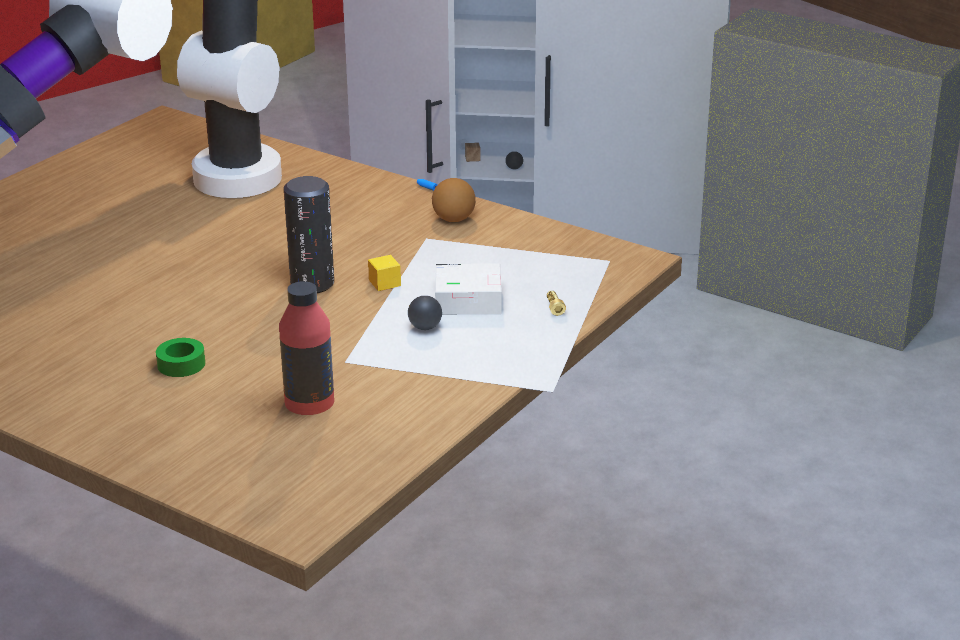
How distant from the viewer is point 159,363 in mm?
1803

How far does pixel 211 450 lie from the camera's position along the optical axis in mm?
1678

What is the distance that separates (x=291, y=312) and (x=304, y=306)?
17mm

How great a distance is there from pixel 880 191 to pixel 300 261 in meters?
1.561

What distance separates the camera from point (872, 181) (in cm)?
314.0

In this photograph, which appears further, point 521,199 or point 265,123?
point 265,123

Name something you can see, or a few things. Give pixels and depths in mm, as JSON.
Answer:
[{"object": "cube", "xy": [384, 272], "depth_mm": 1954}, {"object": "bottle", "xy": [306, 352], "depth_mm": 1695}]

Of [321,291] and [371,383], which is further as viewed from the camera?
[321,291]

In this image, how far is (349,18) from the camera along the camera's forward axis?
11.254ft

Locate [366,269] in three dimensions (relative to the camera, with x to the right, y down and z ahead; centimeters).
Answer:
(-13.9, -6.2, 201.3)

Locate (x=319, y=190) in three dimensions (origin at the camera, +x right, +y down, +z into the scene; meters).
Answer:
(-0.186, -0.150, 1.899)

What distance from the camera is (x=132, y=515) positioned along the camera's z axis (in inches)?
110.71

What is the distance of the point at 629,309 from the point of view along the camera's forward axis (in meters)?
1.952

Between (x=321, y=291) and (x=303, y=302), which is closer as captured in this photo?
(x=303, y=302)

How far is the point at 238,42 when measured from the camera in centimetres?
210.9

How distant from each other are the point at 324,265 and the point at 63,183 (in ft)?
1.614

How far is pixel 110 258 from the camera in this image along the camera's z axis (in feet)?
6.697

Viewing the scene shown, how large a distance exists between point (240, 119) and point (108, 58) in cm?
247.5
